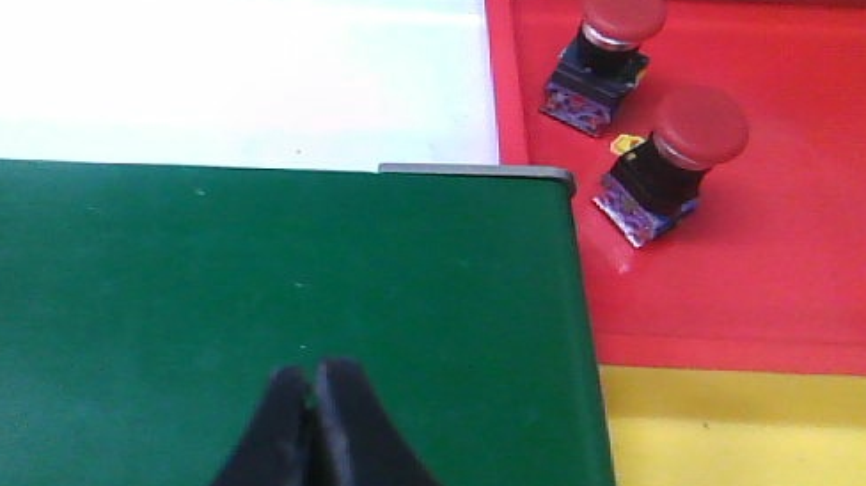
Relative to where the gripper currently aims, the red button located at (621, 6) lies 13 centimeters right and 1 centimeter up.
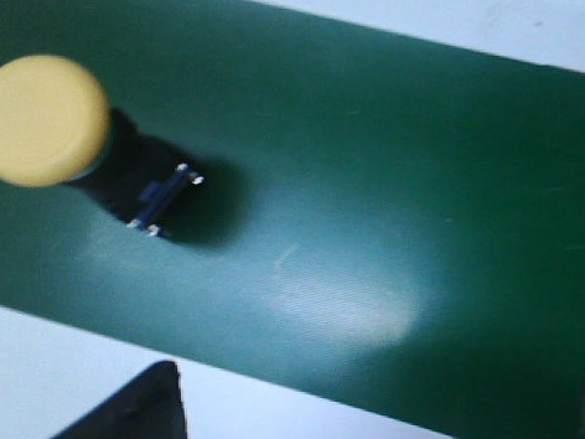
Relative to where the gripper currently aims, the smooth yellow plastic button lies 9 centimeters left and 5 centimeters up.
